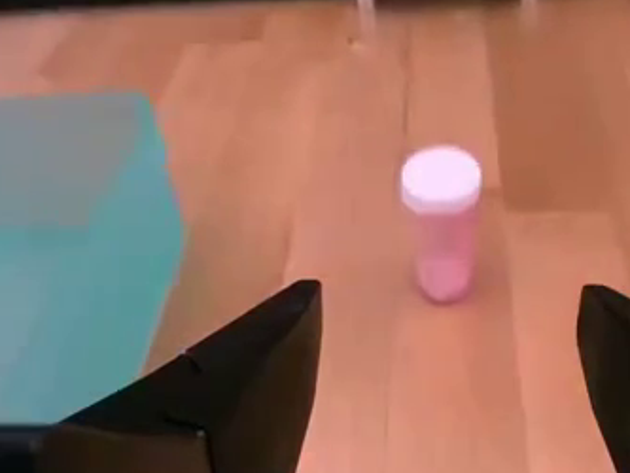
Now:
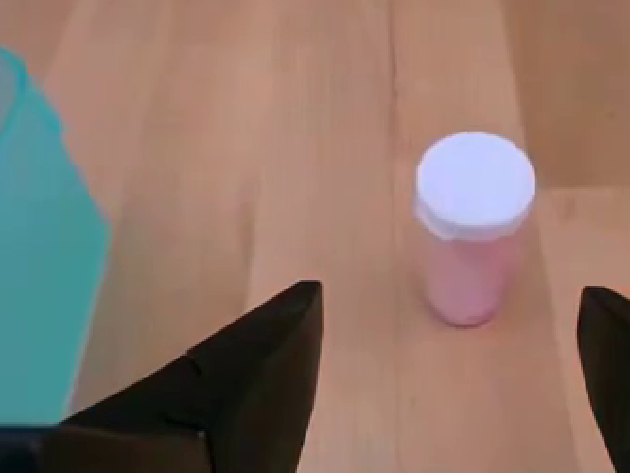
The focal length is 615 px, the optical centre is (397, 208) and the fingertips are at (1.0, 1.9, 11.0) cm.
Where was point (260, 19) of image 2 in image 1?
[307, 94]
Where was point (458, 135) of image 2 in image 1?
[432, 151]
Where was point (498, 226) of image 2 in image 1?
[455, 206]
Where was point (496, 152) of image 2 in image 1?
[457, 162]
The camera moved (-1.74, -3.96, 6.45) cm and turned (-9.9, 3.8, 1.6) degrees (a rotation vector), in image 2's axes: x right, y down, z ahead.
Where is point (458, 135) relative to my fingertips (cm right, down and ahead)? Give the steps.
In image 1: (432, 151)
Lens distortion: small
Corrected for the turn = (432, 151) rotated by (9.9, -3.8, -1.6) degrees = (388, 41)
Disparity in y = 41 - 135 = -94 px
Pixels from centre = 41 - 208 = -167 px
Depth = (focal length × move down - pixels from centre × move ahead) / disparity = (615 × (-3.96) - (-167) × 6.45) / (-94) = (-2435.4 - (-1077.15)) / (-94) = -1358.25 / (-94) = 14.4 cm
Right of the camera = (x - centre x) × depth / focal length = (458 - 397) × 14.4 / 615 = 1.4 cm
Down from the camera = (y - centre y) × depth / focal length = (135 - 208) × 14.4 / 615 = -1.7 cm
From the fingertips = (right, down, depth) - fingertips = (1.4, -1.7, 14.4) - (1.0, 1.9, 11.0) = (0.4, -3.6, 3.4) cm
Is that point where the fingertips would close? no
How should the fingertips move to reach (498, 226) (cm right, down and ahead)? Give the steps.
In image 1: (455, 206)
Lens distortion: small
Corrected for the turn = (455, 206) rotated by (9.9, -3.8, -1.6) degrees = (413, 98)
Disparity in y = 98 - 226 = -128 px
Pixels from centre = 98 - 208 = -110 px
Depth = (focal length × move down - pixels from centre × move ahead) / disparity = (615 × (-3.96) - (-110) × 6.45) / (-128) = (-2435.4 - (-709.5)) / (-128) = -1725.9 / (-128) = 13.5 cm
Right of the camera = (x - centre x) × depth / focal length = (498 - 397) × 13.5 / 615 = 2.2 cm
Down from the camera = (y - centre y) × depth / focal length = (226 - 208) × 13.5 / 615 = 0.4 cm
From the fingertips = (right, down, depth) - fingertips = (2.2, 0.4, 13.5) - (1.0, 1.9, 11.0) = (1.2, -1.5, 2.5) cm
Is that point where the fingertips would close? no
